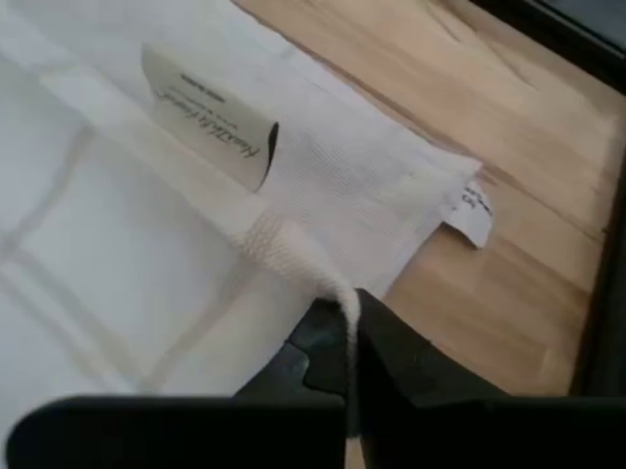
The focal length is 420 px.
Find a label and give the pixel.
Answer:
(206, 128)

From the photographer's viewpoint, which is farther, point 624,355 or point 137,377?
point 624,355

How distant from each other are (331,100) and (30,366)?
0.634 ft

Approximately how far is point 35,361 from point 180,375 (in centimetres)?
5.1

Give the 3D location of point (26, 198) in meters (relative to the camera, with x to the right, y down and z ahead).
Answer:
(-0.119, -0.015, 0.173)

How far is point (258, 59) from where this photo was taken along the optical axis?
0.813 feet

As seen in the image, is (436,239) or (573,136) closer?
(436,239)

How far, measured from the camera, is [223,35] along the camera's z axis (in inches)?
9.80

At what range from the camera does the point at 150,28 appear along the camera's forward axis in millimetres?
237

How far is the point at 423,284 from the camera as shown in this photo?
20.8cm

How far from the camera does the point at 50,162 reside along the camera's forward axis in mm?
182

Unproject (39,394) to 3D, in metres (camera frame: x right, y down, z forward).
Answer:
(-0.096, 0.056, 0.146)

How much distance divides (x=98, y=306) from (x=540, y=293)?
21.1 cm

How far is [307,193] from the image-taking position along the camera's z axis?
0.212m

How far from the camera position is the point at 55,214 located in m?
0.173

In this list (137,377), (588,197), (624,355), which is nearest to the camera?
(137,377)

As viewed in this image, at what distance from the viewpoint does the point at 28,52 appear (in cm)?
20.7

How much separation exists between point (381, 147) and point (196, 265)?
12.1cm
